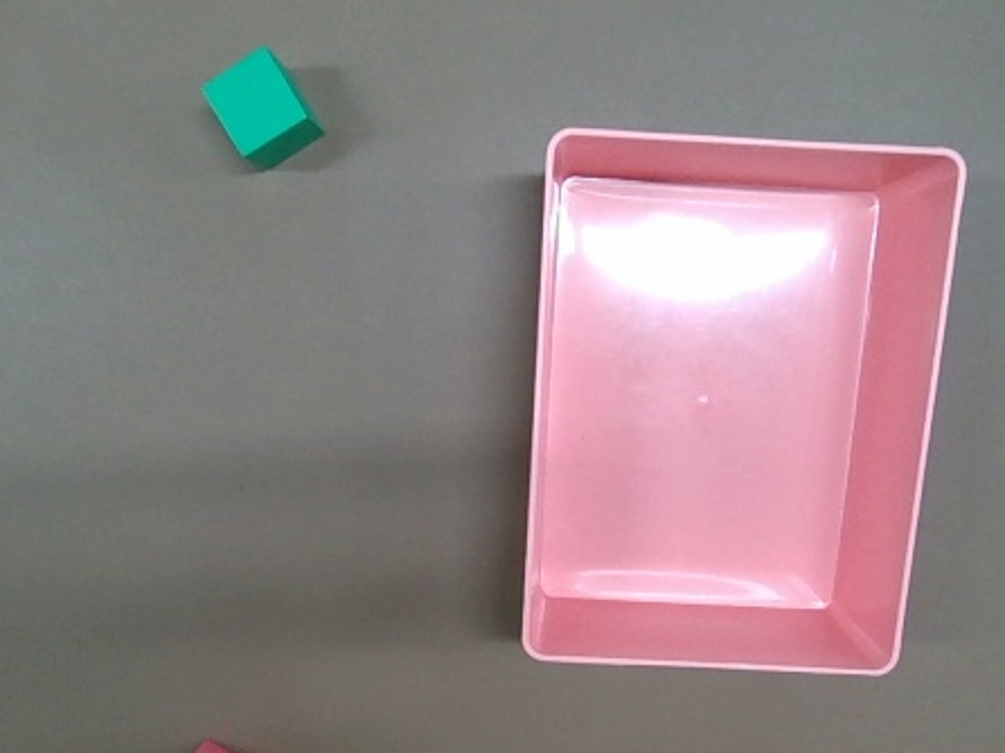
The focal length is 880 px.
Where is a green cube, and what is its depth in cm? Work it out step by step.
Pixel: (251, 98)
Endpoints: (226, 132), (295, 89)
Span in the image = √((295 - 226)² + (132 - 89)²) = 81 px
Actual span ≈ 5.1 cm
Depth = focal length · actual span / span in the image = 880 · 5.1 / 81 = 55.4 cm
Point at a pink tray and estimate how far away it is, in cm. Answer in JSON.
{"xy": [742, 291], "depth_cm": 60.6}
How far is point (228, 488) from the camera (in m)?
0.637
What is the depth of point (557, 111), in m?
0.586
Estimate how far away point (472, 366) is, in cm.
61.9
